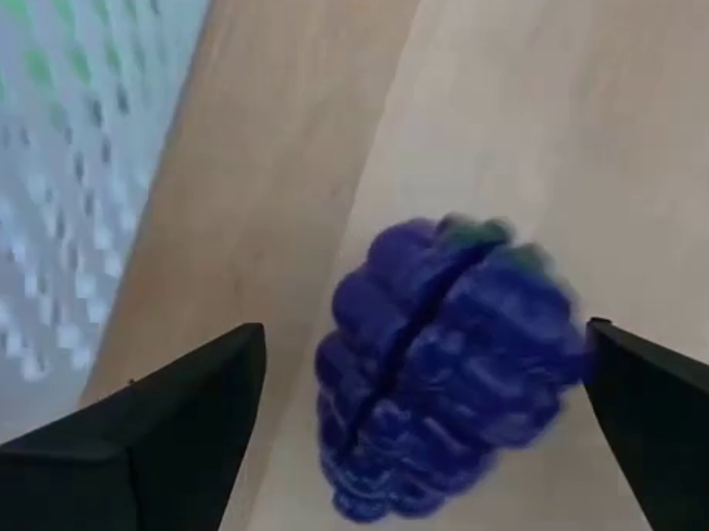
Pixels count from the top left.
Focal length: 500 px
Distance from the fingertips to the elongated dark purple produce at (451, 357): 2 cm.
